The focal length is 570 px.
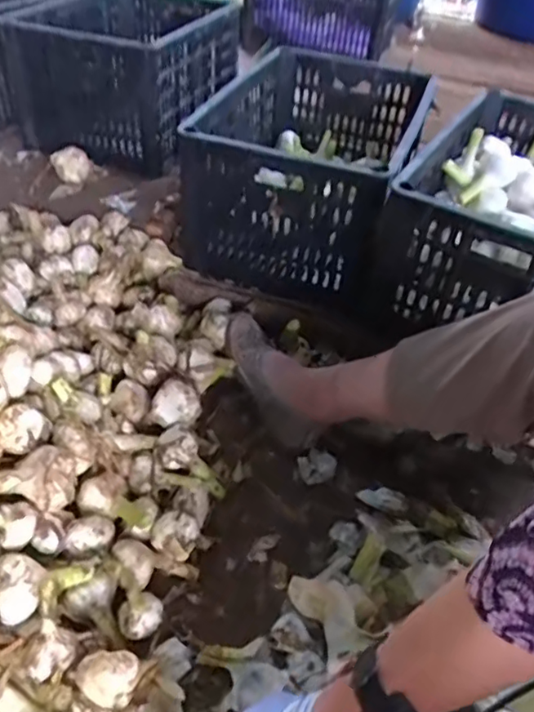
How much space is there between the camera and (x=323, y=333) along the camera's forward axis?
88.3cm

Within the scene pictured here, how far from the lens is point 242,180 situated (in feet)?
2.58

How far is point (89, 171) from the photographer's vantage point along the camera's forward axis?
1.03 m

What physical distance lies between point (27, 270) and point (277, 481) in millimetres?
494

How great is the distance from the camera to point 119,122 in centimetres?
103.0

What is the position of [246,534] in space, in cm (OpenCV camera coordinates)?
(-2.4, 21.4, 68.2)

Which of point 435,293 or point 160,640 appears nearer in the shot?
point 160,640

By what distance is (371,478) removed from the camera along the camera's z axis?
0.75m

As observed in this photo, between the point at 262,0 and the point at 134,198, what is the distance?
3.605 feet

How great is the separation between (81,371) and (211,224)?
29.2cm

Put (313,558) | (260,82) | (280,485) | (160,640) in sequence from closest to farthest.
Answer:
(160,640) < (313,558) < (280,485) < (260,82)

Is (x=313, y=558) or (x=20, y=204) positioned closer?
(x=313, y=558)

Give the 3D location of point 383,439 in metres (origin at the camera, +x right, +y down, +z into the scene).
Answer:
(0.164, 0.118, 0.802)

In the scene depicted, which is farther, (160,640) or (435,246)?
(435,246)

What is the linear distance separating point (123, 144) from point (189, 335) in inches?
16.50

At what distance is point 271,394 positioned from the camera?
2.514 feet

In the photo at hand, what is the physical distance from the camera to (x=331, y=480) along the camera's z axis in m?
0.74

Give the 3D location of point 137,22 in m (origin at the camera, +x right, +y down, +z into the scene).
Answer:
(-0.296, -0.762, 1.298)

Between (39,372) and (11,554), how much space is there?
0.22 meters

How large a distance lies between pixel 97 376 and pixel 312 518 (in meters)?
0.34

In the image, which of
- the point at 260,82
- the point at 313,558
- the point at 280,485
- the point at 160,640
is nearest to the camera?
the point at 160,640

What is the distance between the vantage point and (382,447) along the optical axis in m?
0.80

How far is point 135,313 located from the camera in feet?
2.73
